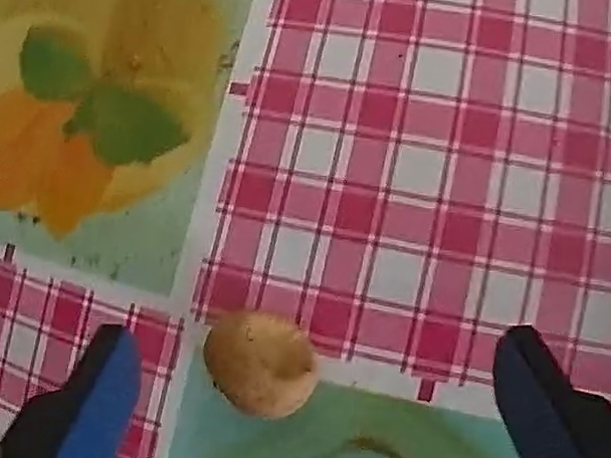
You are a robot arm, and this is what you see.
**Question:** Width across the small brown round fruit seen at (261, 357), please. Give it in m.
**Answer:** 0.025 m

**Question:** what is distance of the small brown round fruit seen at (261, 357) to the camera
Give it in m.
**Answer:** 0.122 m

